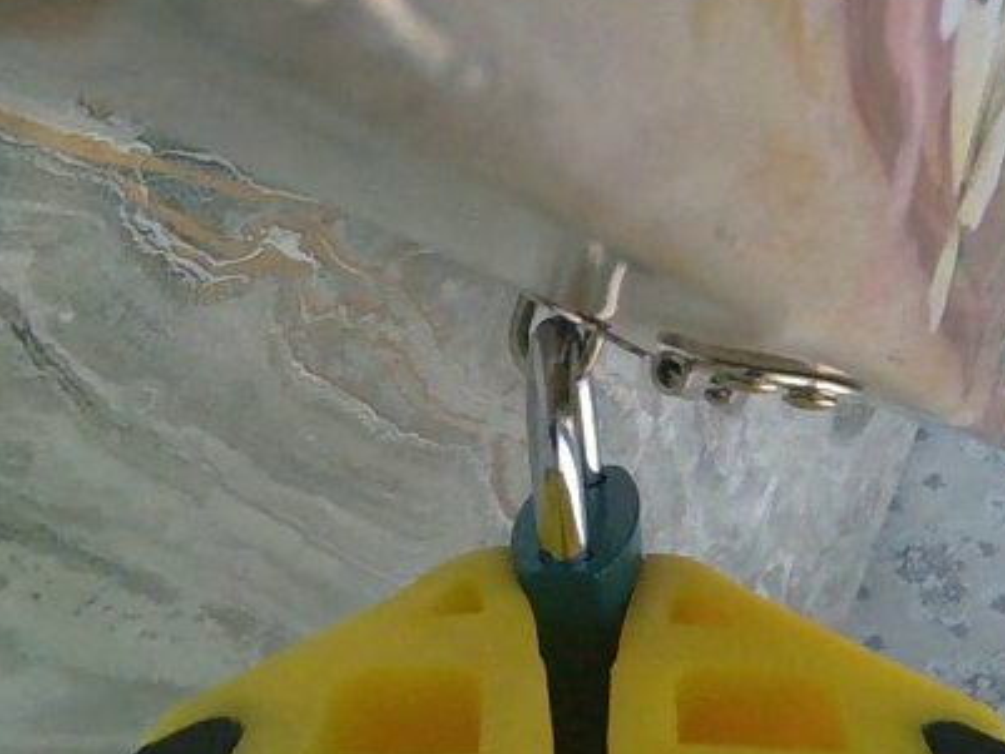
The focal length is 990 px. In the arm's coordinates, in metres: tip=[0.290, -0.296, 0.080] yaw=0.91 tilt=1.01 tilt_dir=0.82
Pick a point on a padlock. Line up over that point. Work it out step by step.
Padlock: pixel (577, 549)
Where the gripper would land: (150, 389)
Error right in the picture: about -0.004 m
Error up in the picture: about 0.013 m, ignoring height (the point only appears below the landing spot because of the viewpoint)
Picture right, in the arm's axes = (cos(yaw), sin(yaw)) = (cos(0.91), sin(0.91)) = (0.614, 0.790)
Picture up, in the arm's axes = (-sin(yaw), cos(yaw)) = (-0.790, 0.614)
Move = error right * picture right + error up * picture up = -0.004 * (0.614, 0.790) + 0.013 * (-0.790, 0.614) = (-0.013, 0.005) m
New position = tip + move = (0.290, -0.296) + (-0.013, 0.005) = (0.277, -0.291) m
Length of the move = sqrt((-0.013)^2 + 0.005^2) = 0.014 m
Lined up before the move (within 0.02 m)? 0.014 < 0.02, so yes
